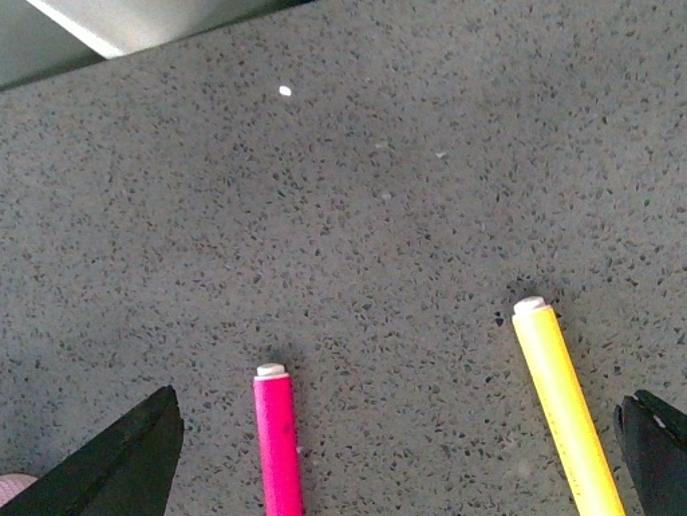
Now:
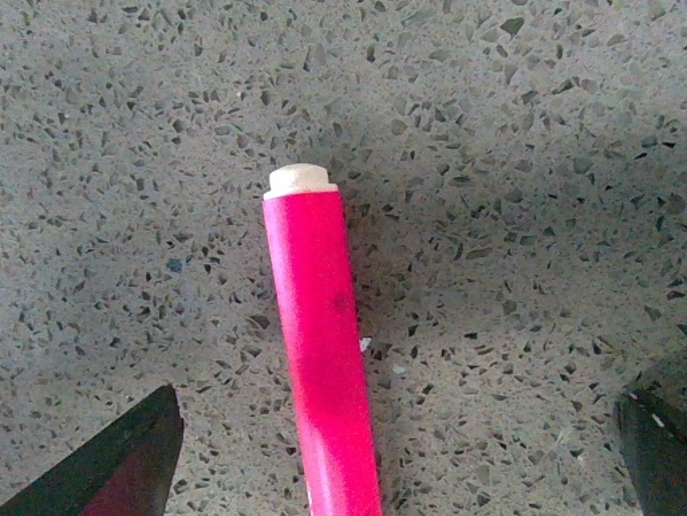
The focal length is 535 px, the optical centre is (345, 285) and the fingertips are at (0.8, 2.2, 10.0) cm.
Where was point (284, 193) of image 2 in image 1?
[263, 378]
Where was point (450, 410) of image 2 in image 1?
[339, 484]
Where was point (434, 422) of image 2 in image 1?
[332, 490]
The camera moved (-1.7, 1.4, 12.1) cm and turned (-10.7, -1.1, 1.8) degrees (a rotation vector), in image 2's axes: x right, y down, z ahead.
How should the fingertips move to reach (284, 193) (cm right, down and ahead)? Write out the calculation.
In image 1: (263, 378)
Lens distortion: small
Corrected for the turn = (263, 378) rotated by (10.7, 1.1, -1.8) degrees = (276, 279)
Parallax in y = 279 - 193 = 86 px
Pixels from centre = 279 - 285 = -6 px
Depth = (focal length * move down - pixels from centre * move ahead) / parallax = (535 * 1.4 - (-6) * 12.1) / 86 = (749 - (-72.6)) / 86 = 821.6 / 86 = 9.6 cm
Right of the camera = (x - centre x) * depth / focal length = (284 - 345) * 9.6 / 535 = -1.1 cm
Down from the camera = (y - centre y) * depth / focal length = (193 - 285) * 9.6 / 535 = -1.7 cm
Offset = (right, down, depth) - fingertips = (-1.1, -1.7, 9.6) - (0.8, 2.2, 10.0) = (-1.9, -3.9, -0.4) cm
Between the fingers? no
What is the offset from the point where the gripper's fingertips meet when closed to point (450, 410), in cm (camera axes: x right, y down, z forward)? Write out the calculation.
In image 1: (339, 484)
Lens distortion: small
Corrected for the turn = (339, 484) rotated by (10.7, 1.1, -1.8) degrees = (354, 376)
Parallax in x = 354 - 450 = -96 px
Pixels from centre = 354 - 345 = 9 px
Depth = (focal length * move right - pixels from centre * move ahead) / parallax = (535 * (-1.7) - 9 * 12.1) / (-96) = (-909.5 - 108.9) / (-96) = -1018.4 / (-96) = 10.6 cm
Right of the camera = (x - centre x) * depth / focal length = (450 - 345) * 10.6 / 535 = 2.1 cm
Down from the camera = (y - centre y) * depth / focal length = (410 - 285) * 10.6 / 535 = 2.5 cm
Offset = (right, down, depth) - fingertips = (2.1, 2.5, 10.6) - (0.8, 2.2, 10.0) = (1.3, 0.3, 0.6) cm
Between the fingers? yes
